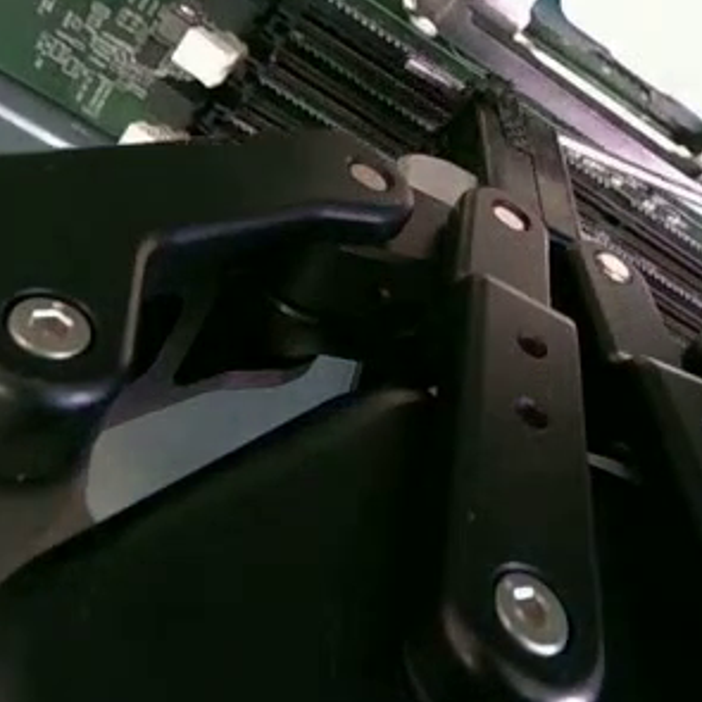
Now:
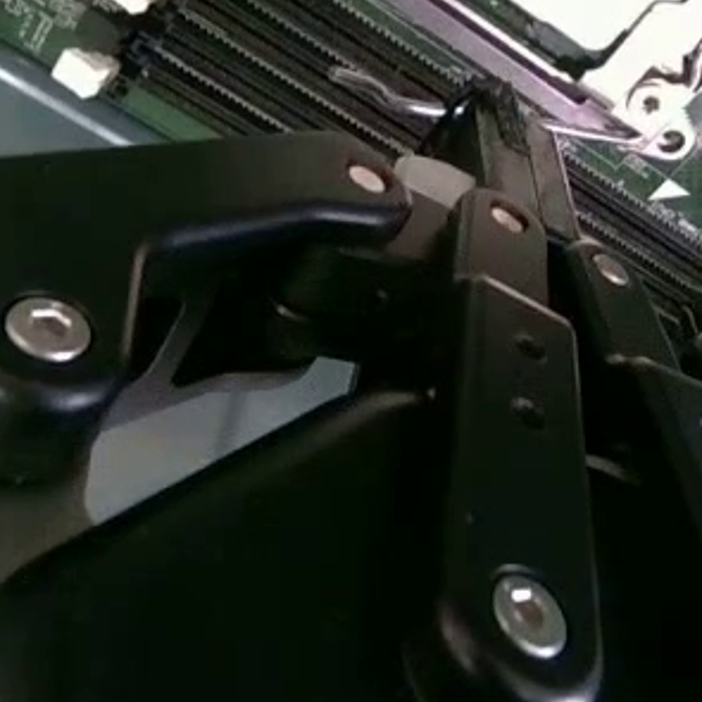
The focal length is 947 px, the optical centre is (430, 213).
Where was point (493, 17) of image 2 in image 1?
[606, 87]
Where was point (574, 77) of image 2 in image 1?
[693, 152]
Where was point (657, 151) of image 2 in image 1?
out of view
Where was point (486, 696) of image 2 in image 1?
on the gripper
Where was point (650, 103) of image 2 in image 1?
out of view
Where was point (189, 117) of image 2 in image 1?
hidden
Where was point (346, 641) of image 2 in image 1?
on the gripper
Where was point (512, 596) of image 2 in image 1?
on the gripper
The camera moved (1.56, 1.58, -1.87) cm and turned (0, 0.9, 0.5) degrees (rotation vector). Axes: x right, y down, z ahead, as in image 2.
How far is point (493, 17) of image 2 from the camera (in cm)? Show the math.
In image 1: (606, 87)
Lens distortion: small
Corrected for the turn = (606, 87) rotated by (0, -0.9, -0.5) degrees = (590, 86)
Parallax in x = 590 - 493 = 97 px
Pixels from centre = 590 - 430 = 160 px
Depth = (focal length × move right - pixels from centre × move ahead) / parallax = (947 × 1.56 - 160 × (-1.87)) / 97 = (1477.32 - (-299.2)) / 97 = 1776.52 / 97 = 18.3 cm
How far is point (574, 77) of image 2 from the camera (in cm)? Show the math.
In image 1: (693, 152)
Lens distortion: small
Corrected for the turn = (693, 152) rotated by (0, -0.9, -0.5) degrees = (677, 150)
Parallax in x = 677 - 574 = 103 px
Pixels from centre = 677 - 430 = 247 px
Depth = (focal length × move right - pixels from centre × move ahead) / parallax = (947 × 1.56 - 247 × (-1.87)) / 103 = (1477.32 - (-461.89)) / 103 = 1939.21 / 103 = 18.8 cm
